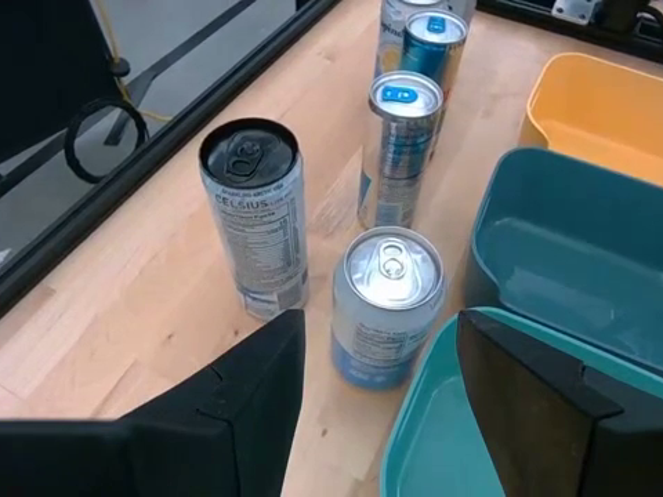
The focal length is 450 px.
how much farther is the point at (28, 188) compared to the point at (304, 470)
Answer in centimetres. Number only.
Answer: 127.6
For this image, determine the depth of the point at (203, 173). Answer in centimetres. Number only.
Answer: 24.1
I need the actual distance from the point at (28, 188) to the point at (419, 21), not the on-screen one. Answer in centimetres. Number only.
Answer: 164.2
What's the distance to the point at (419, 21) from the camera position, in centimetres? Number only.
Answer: 37.2
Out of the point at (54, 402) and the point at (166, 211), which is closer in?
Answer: point at (54, 402)
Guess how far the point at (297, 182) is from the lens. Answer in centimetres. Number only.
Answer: 25.1
